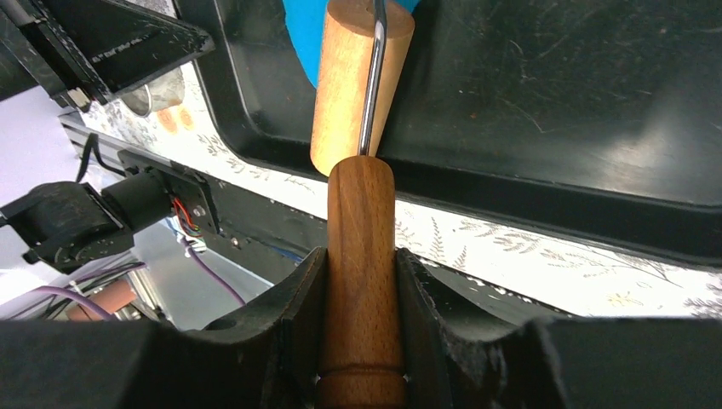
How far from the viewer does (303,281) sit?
103 millimetres

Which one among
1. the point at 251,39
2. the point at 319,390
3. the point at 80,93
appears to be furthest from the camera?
the point at 251,39

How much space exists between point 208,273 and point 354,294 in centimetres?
49.7

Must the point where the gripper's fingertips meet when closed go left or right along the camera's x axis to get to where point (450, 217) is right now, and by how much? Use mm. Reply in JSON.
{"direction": "right", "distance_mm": 56}

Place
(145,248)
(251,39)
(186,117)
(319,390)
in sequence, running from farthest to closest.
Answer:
(145,248) → (186,117) → (251,39) → (319,390)

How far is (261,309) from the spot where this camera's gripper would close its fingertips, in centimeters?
7.0

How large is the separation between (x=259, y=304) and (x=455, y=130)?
0.15 metres

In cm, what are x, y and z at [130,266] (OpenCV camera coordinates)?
(-48.4, 11.9, 75.4)

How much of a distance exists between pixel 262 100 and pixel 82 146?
52.3 cm

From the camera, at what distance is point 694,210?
0.16 m

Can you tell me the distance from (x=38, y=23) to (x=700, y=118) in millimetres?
330

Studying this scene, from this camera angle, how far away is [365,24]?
6.36 inches

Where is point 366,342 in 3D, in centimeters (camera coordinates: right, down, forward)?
(0.1, 3.6, 10.0)

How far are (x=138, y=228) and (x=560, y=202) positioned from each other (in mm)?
444

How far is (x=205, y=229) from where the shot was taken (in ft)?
1.51

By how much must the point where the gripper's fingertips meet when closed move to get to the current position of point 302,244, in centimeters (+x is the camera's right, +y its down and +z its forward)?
(-5.9, 1.7, 20.6)

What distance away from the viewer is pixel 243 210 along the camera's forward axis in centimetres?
39.0

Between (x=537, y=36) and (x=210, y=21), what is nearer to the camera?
(x=537, y=36)

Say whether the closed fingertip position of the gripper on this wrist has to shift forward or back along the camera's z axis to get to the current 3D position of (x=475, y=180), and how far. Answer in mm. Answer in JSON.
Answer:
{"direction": "forward", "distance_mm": 60}

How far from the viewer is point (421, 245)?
0.26m

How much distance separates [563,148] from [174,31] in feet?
0.84

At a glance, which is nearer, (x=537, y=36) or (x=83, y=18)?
(x=537, y=36)

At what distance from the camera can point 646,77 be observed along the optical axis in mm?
145

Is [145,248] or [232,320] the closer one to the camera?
[232,320]

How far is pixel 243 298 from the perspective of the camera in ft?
1.67

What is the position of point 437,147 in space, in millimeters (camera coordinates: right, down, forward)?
(43, -36, 217)

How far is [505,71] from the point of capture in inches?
6.88
